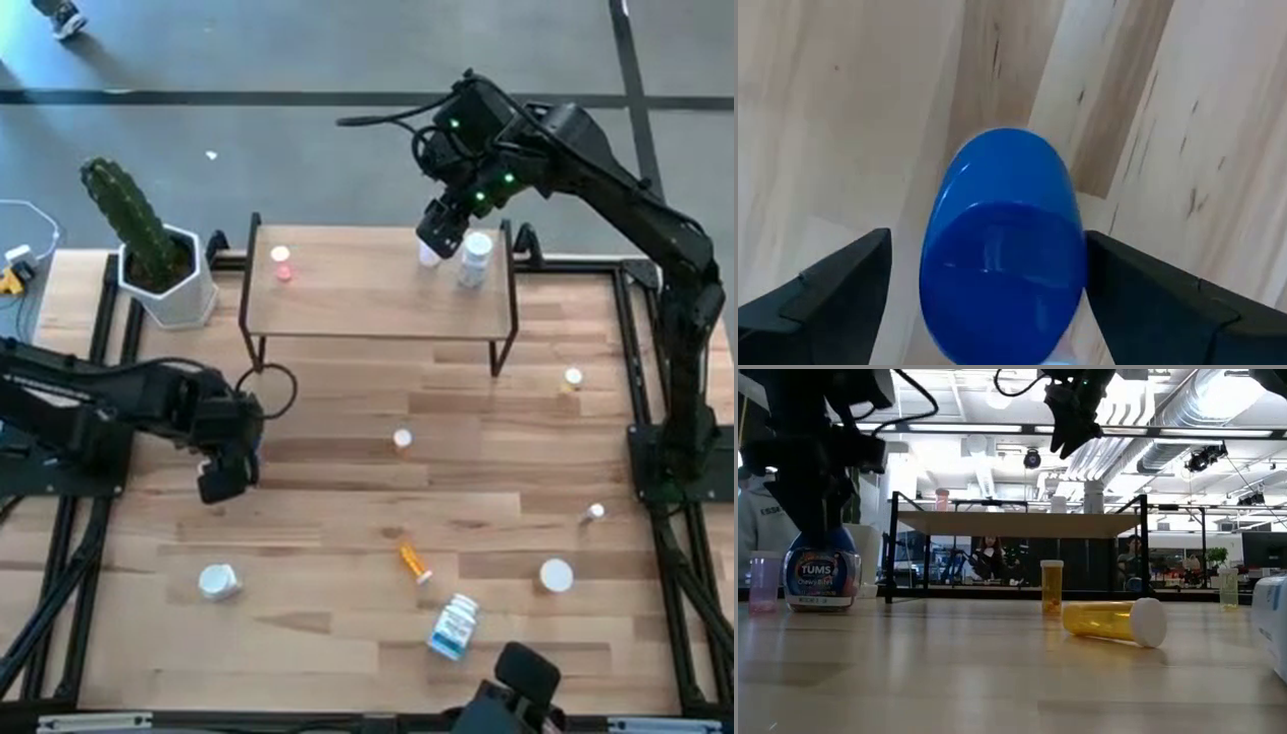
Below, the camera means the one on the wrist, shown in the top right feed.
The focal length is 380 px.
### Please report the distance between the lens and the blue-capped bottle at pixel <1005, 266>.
Roughly 3.5 inches.

